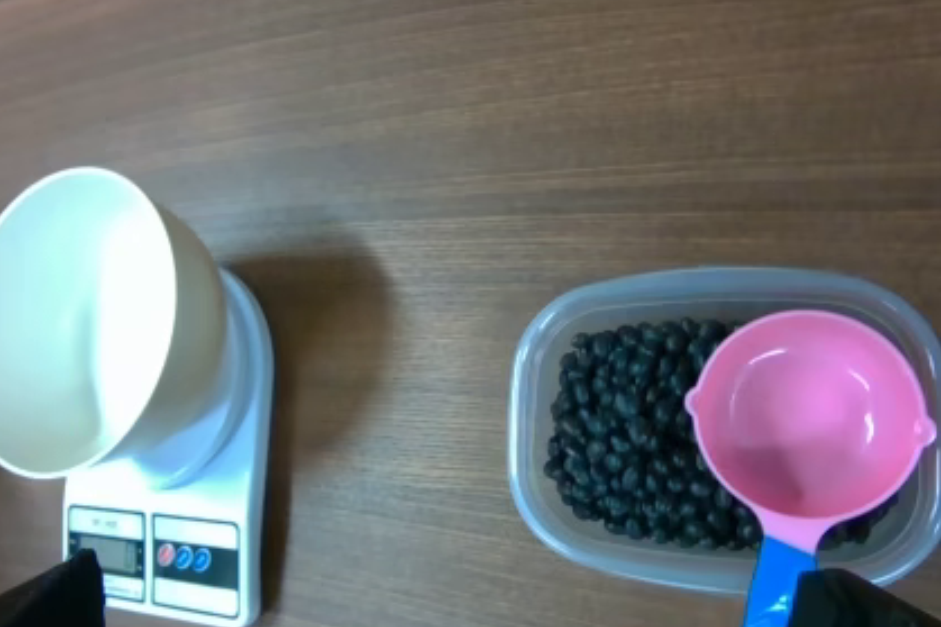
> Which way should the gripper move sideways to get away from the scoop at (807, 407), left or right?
Left
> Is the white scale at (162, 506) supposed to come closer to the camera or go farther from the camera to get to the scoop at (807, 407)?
Closer
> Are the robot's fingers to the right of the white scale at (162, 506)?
Yes
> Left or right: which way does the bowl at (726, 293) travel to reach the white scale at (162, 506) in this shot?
Left
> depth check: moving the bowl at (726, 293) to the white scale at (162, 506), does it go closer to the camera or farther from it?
Farther
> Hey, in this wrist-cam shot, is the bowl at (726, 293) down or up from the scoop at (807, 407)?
Up
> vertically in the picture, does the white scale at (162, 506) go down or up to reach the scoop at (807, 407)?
Up
